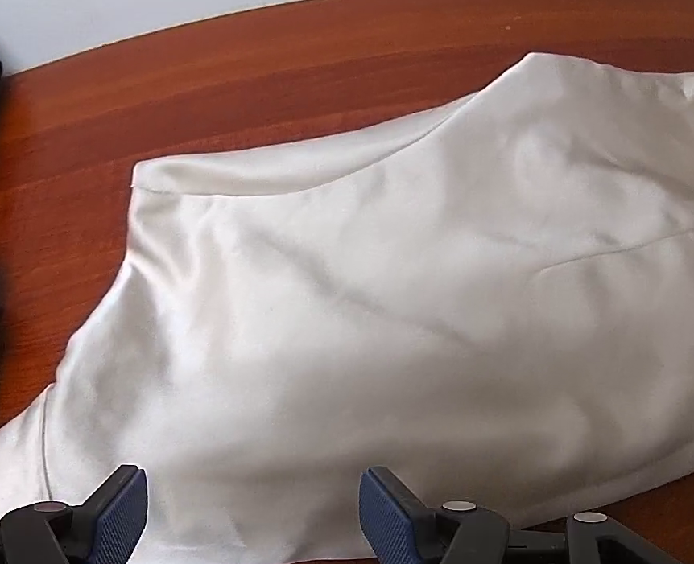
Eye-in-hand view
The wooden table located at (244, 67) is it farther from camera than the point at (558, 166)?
Yes.
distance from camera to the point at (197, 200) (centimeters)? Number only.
31.0
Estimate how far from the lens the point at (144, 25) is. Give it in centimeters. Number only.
46.7
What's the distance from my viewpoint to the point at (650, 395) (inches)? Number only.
9.7
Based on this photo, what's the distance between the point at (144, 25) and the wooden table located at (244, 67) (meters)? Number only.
0.125
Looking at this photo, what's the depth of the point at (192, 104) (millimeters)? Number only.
400
